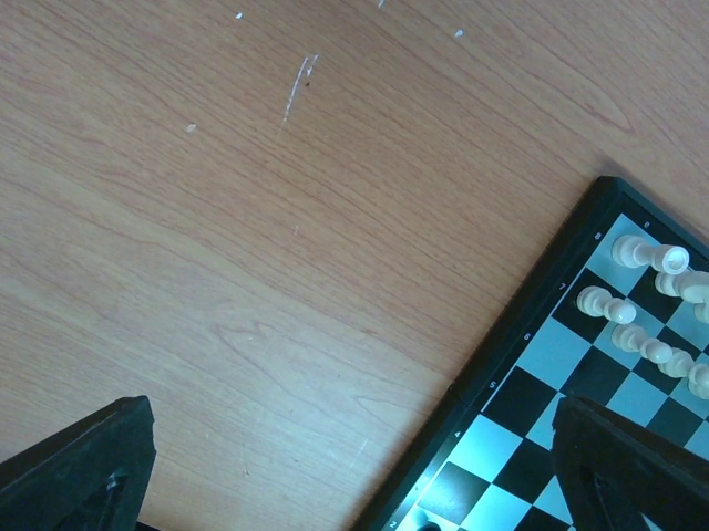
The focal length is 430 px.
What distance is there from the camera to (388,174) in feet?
0.72

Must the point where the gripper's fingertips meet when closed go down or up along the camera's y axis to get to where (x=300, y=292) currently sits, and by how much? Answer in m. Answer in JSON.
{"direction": "up", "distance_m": 0.022}

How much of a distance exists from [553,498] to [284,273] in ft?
0.67

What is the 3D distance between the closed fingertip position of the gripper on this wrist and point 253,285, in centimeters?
13.7

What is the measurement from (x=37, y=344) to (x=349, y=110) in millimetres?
191

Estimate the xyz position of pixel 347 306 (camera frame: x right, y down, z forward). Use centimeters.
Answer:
(-0.2, 2.1, 22.9)

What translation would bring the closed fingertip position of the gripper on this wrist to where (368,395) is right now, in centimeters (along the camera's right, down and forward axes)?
(0.9, 3.7, 14.5)

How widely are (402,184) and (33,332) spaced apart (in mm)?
196

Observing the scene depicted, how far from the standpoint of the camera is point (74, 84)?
19.1 centimetres

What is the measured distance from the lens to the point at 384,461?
0.25m

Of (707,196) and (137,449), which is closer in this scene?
(137,449)

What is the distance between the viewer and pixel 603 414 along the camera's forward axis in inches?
3.12

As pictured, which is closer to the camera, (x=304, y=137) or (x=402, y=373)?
(x=304, y=137)

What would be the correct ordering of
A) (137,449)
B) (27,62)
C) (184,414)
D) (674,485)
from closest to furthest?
(674,485)
(137,449)
(27,62)
(184,414)

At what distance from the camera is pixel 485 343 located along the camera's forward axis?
24.1 centimetres

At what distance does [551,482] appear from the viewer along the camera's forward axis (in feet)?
0.82

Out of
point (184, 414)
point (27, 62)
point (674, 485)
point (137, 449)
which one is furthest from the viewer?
point (184, 414)

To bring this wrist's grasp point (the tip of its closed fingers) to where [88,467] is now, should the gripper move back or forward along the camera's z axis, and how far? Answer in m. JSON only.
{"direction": "back", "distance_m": 0.023}

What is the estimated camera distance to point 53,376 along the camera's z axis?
21.5 cm

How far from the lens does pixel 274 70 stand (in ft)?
0.66

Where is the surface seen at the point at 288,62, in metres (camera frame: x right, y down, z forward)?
(-0.029, -0.096, 0.202)

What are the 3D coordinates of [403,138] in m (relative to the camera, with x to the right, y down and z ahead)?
(0.027, -0.064, 0.216)

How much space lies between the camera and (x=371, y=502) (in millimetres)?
254

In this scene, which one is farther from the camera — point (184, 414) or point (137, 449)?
point (184, 414)

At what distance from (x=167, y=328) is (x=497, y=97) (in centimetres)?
20.3

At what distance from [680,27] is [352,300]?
222mm

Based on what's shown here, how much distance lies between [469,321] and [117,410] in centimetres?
19.2
